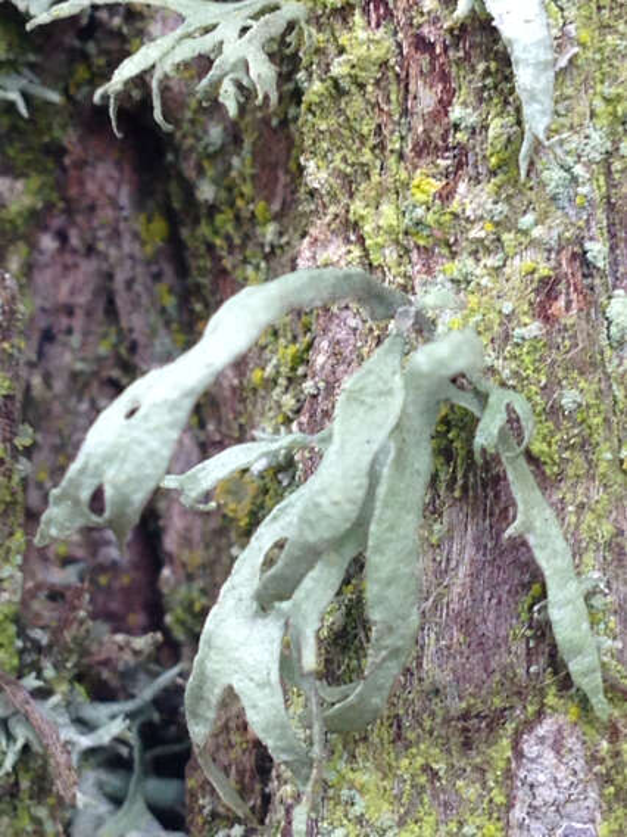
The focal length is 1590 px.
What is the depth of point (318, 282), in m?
0.150
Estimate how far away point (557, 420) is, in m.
0.158
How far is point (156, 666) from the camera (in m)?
0.200
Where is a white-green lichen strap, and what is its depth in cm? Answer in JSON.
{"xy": [402, 526], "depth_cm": 14.5}
